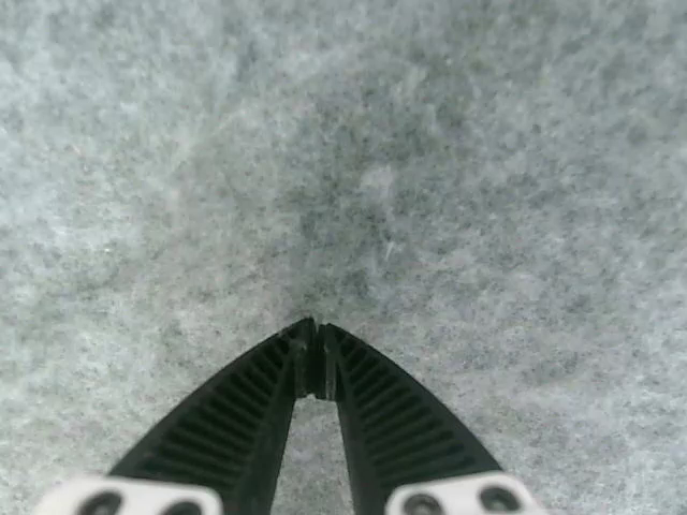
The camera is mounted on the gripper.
which nearer the spot at 34,480 or the spot at 53,207:
The spot at 53,207.
the spot at 407,314 distance to camera:
12.7 cm.
depth at the spot at 381,24:
10.4 cm.
deeper of the spot at 202,413 and the spot at 101,369:
The spot at 101,369.
the spot at 644,395 z distance from camera:
13.7 cm.
